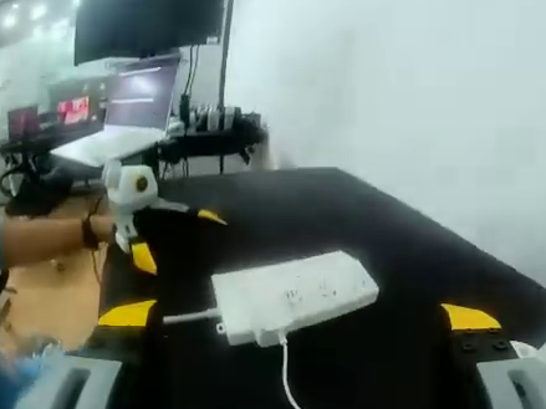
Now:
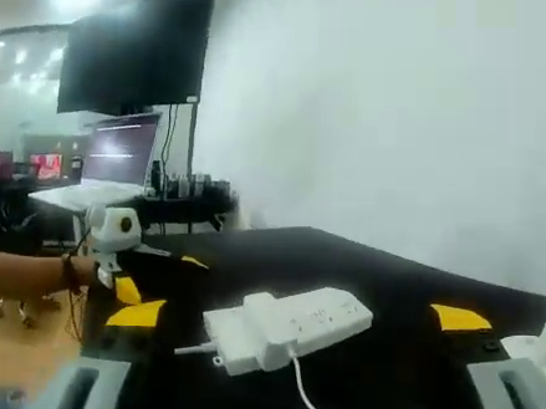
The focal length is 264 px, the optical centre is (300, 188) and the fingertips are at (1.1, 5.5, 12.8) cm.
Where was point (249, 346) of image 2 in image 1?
[247, 318]
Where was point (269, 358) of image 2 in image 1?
[263, 338]
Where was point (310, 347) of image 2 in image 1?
[310, 321]
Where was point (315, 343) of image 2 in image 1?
[315, 318]
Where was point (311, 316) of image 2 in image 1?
[315, 288]
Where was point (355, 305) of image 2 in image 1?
[362, 277]
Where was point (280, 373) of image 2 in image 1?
[276, 350]
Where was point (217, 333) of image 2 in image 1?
[220, 300]
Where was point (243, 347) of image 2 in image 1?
[242, 318]
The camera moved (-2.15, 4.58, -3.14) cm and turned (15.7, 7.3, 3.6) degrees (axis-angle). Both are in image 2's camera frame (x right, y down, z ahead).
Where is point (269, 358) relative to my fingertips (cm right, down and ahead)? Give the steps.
Match in image 1: (263, 338)
Lens distortion: noticeable, but triangulation still works here
Corrected for the turn = (263, 338) rotated by (-15.7, -7.3, -3.6) degrees = (229, 466)
Disparity in y = 466 - 358 = 108 px
Pixels from centre = 466 - 188 = 278 px
Depth = (focal length × move down - pixels from centre × move ahead) / disparity = (264 × 4.58 - 278 × (-3.14)) / 108 = (1209.12 - (-872.92)) / 108 = 2082.04 / 108 = 19.3 cm
Right of the camera ≈ -2.7 cm
Down from the camera ≈ 14.7 cm
From the fingertips = (right, down, depth) - fingertips = (-2.7, 14.7, 19.3) - (1.1, 5.5, 12.8) = (-3.8, 9.2, 6.5) cm
Between the fingers? no
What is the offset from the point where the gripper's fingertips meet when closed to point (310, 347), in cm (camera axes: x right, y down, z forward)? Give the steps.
Match in image 1: (310, 321)
Lens distortion: too large to triangulate
Depth by eye ≈ 26.0 cm
Right of the camera ≈ 1.1 cm
Down from the camera ≈ 18.0 cm
From the fingertips = (right, down, depth) - fingertips = (1.1, 18.0, 26.0) - (1.1, 5.5, 12.8) = (0.0, 12.5, 13.2) cm
Between the fingers? no
